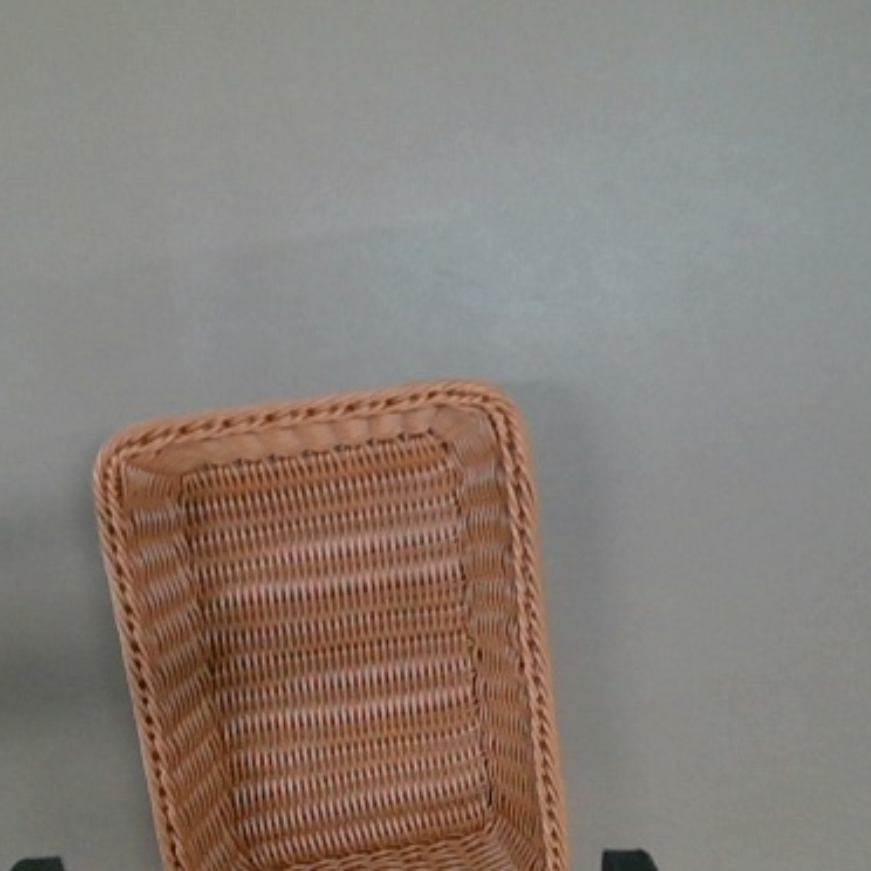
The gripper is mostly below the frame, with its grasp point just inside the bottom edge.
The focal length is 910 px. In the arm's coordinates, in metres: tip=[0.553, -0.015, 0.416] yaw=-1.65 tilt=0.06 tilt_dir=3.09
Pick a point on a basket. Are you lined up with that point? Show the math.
Basket: pixel (326, 703)
Going straight down, the gripper lands at: (372, 523)
Offset right in the picture ≈ -0.032 m
Offset up in the picture ≈ -0.119 m
Picture right, in the arm's axes = (cos(yaw), sin(yaw)) = (cos(-1.65), sin(-1.65)) = (-0.079, -0.997)
Picture up, in the arm's axes = (-sin(yaw), cos(yaw)) = (0.997, -0.079)
Move = offset right × picture right + offset up × picture up = -0.032 × (-0.079, -0.997) + (-0.119) × (0.997, -0.079) = (-0.116, 0.041) m
New position = tip + move = (0.553, -0.015) + (-0.116, 0.041) = (0.437, 0.026) m
Distance to move = √((-0.116)² + 0.041²) = 0.123 m
Lined up (within 0.02 m)? 0.123 ≥ 0.02, so no
